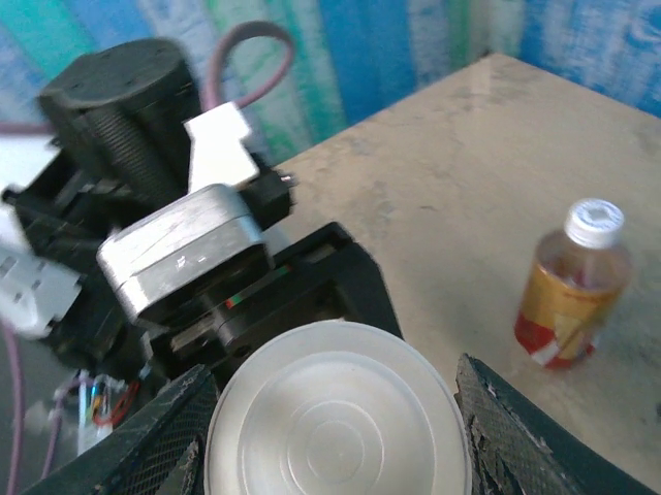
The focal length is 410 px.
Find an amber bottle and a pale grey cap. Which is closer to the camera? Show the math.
Amber bottle: pixel (571, 286), depth ≈ 29.1 cm
Pale grey cap: pixel (336, 413), depth ≈ 8.6 cm
Depths: 8.6 < 29.1
Answer: pale grey cap
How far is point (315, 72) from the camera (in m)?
0.708
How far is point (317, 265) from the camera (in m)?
0.171
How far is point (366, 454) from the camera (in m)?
0.082
